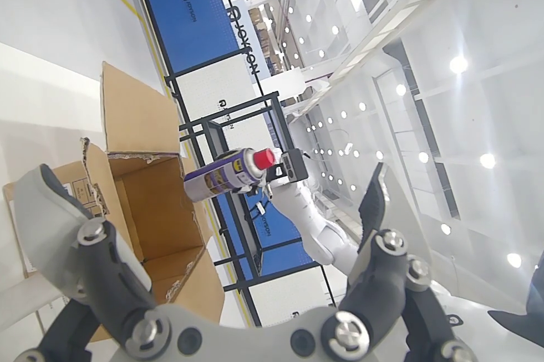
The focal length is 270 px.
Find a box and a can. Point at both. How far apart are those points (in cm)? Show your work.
Box: at (133, 183), depth ≈ 63.3 cm
Can: at (239, 169), depth ≈ 47.3 cm
Gap in the image plane ≈ 26.2 cm
Depth gap = 63.3 - 47.3 = 16.0 cm
Straight-line distance = √(gap in the image plane² + depth gap²) = √(26.2² + 16.0²) = 30.7 cm
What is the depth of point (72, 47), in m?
1.71
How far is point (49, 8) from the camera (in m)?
1.59
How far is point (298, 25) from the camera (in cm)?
614.2
